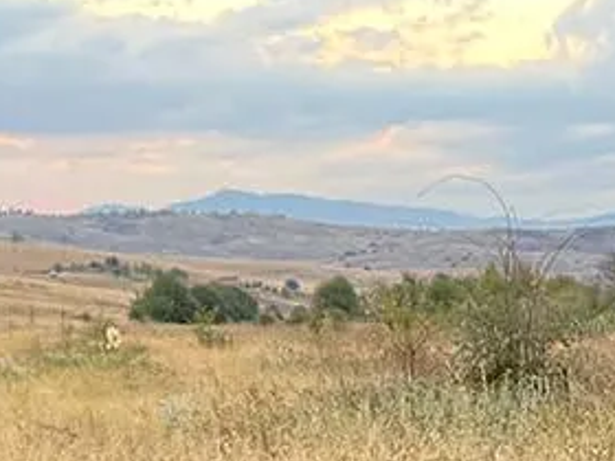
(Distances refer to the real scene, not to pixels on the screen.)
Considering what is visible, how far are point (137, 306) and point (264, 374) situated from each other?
39.4m

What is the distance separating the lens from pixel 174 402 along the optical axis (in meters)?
14.1

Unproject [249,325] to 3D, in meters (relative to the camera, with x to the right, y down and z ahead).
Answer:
(-1.46, 2.41, 34.67)

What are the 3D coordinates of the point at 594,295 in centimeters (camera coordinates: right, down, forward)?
(332, 75, 1575)

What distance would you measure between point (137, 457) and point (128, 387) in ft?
27.5

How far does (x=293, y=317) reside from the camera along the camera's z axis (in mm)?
27503

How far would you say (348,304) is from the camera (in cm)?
2199

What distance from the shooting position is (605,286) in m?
18.5

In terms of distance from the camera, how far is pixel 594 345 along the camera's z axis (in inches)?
492

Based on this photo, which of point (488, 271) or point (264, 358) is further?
point (264, 358)

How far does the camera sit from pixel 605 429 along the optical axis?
8.89m

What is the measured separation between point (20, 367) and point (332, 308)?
5314mm

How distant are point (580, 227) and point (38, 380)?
10.4 metres

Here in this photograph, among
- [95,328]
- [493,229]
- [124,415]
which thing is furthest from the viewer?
[95,328]

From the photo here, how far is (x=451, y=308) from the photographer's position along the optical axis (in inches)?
509

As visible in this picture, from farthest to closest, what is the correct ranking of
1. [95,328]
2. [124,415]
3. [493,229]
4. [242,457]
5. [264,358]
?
[95,328]
[264,358]
[124,415]
[493,229]
[242,457]

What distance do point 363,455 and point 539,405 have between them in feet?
10.0

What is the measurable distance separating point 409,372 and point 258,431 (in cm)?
289

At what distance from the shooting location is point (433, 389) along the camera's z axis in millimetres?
11759

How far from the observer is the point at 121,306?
78.2 metres

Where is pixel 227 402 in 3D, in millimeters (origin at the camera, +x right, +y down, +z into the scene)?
(-742, 1601, 12758)

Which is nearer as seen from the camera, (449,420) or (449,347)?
(449,420)

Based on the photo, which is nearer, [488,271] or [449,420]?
[449,420]
